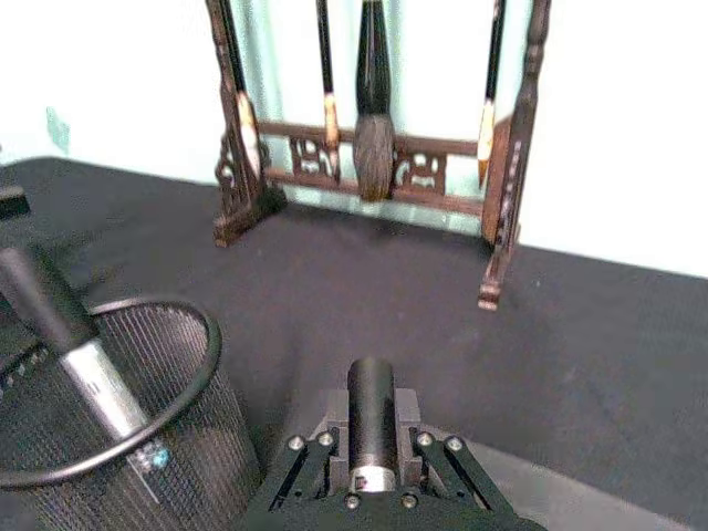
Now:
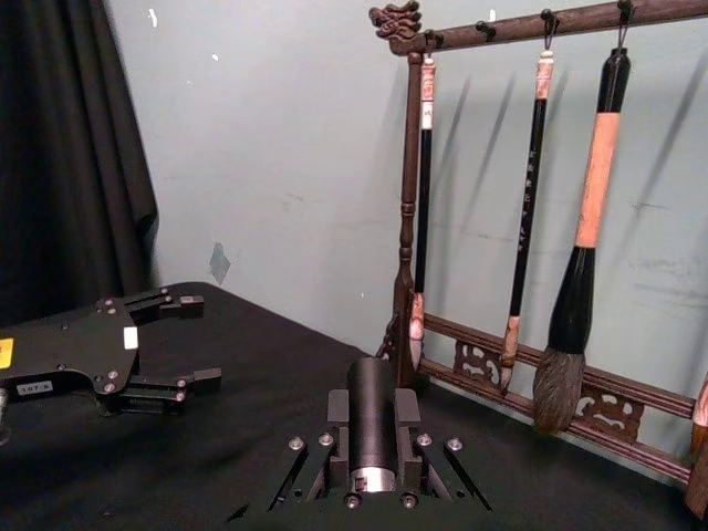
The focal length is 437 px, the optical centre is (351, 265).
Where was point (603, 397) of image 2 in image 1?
[415, 159]
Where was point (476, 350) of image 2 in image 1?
[308, 144]
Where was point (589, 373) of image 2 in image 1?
[400, 138]
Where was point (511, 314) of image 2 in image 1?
[326, 92]
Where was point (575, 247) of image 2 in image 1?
[364, 3]
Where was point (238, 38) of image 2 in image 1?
out of view
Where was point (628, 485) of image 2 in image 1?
[451, 242]
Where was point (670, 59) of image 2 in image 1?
out of view
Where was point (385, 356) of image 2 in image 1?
[227, 171]
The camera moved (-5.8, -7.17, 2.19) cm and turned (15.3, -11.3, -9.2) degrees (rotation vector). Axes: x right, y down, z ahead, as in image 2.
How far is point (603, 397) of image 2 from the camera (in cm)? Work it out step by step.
In image 1: (415, 159)
Lens distortion: small
Corrected for the turn = (415, 159) rotated by (-15.3, 11.3, 9.2) degrees = (512, 294)
Shift in y = 294 - 397 = -103 px
Pixels from centre = 294 - 265 = 29 px
Depth = (focal length × move down - pixels from centre × move ahead) / shift = (437 × (-7.17) - 29 × 2.19) / (-103) = (-3133.29 - 63.51) / (-103) = -3196.8 / (-103) = 31.0 cm
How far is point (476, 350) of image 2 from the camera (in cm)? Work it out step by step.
In image 1: (308, 144)
Lens distortion: small
Corrected for the turn = (308, 144) rotated by (-15.3, 11.3, 9.2) degrees = (405, 265)
Shift in y = 265 - 350 = -85 px
Pixels from centre = 265 - 265 = 0 px
Depth = (focal length × move down - pixels from centre × move ahead) / shift = (437 × (-7.17) - 0 × 2.19) / (-85) = (-3133.29 - 0) / (-85) = -3133.29 / (-85) = 36.9 cm
